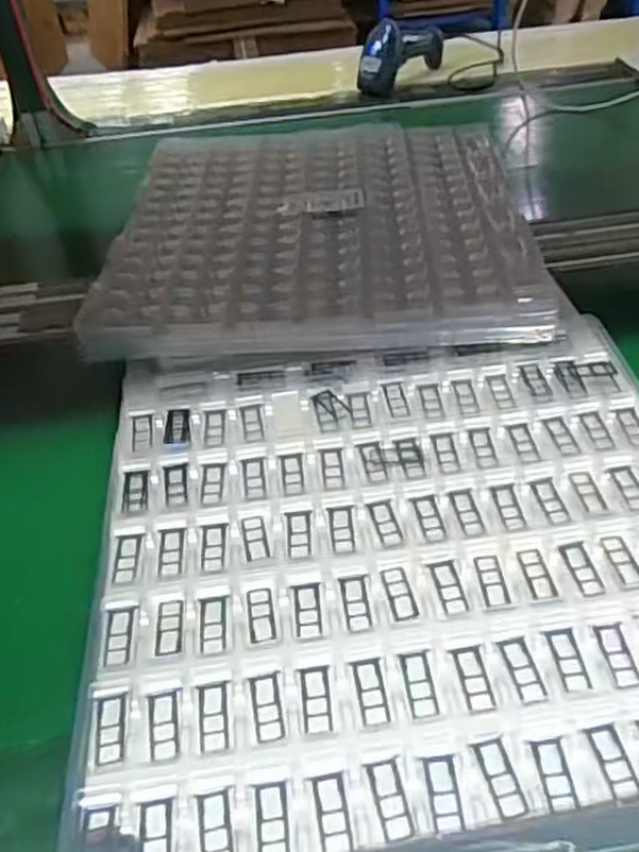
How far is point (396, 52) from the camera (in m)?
1.142
